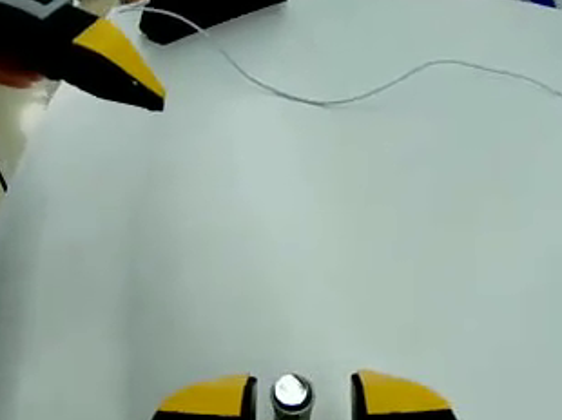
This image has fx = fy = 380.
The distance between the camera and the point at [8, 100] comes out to 1922 millimeters.
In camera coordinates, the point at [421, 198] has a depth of 255 millimeters.
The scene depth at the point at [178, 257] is 226 millimeters.
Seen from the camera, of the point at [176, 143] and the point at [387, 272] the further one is the point at [176, 143].
